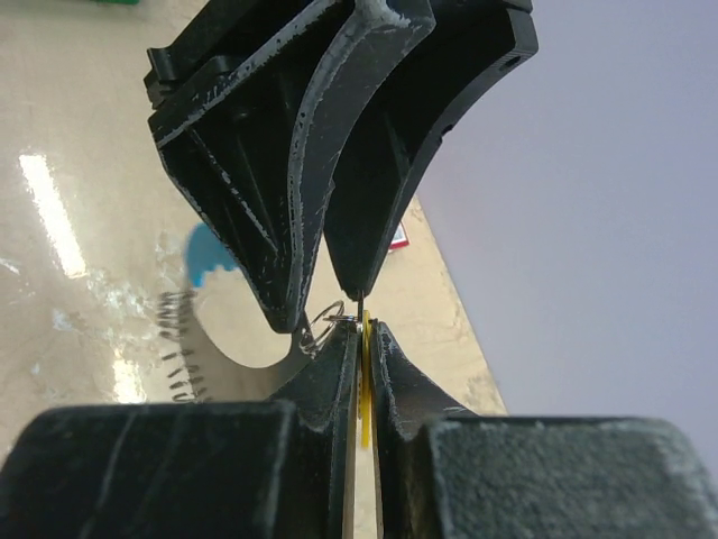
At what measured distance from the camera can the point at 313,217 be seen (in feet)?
0.45

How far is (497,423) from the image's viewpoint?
33 mm

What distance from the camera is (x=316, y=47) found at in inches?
4.15

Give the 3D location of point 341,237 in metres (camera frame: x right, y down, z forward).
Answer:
(-0.011, -0.016, 0.188)

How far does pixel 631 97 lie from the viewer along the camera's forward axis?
20.66 inches

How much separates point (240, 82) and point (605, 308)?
24.93 inches

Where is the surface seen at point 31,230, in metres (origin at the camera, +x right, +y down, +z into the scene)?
(-0.331, -0.045, 0.430)

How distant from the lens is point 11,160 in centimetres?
43.4

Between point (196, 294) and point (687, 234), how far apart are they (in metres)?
0.59

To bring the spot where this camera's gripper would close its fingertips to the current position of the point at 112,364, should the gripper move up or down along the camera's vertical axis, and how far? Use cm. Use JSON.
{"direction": "down", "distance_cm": 7.1}

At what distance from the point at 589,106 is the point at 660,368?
36.2 centimetres

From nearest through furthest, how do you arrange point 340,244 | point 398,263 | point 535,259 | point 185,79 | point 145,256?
point 185,79, point 340,244, point 145,256, point 535,259, point 398,263

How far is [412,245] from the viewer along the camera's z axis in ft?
2.46

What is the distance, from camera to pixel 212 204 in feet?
0.51

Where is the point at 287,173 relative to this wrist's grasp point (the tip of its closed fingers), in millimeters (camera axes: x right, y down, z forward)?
(-23, -49, -15)

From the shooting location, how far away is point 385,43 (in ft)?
0.31

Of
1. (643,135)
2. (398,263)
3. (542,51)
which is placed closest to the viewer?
(643,135)

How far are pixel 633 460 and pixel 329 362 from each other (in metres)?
0.08

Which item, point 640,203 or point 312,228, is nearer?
point 312,228

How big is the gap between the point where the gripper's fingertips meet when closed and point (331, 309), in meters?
0.47

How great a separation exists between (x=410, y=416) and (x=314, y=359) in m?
0.04

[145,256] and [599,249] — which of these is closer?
[145,256]

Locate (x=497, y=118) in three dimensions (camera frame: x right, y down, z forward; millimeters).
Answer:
(191, -232, 648)

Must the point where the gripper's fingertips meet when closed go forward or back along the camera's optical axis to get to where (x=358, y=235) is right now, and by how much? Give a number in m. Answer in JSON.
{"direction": "forward", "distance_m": 0.033}

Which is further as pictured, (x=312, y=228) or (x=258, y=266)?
(x=258, y=266)

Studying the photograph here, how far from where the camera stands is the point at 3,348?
0.39 m

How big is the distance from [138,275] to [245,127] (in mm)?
403
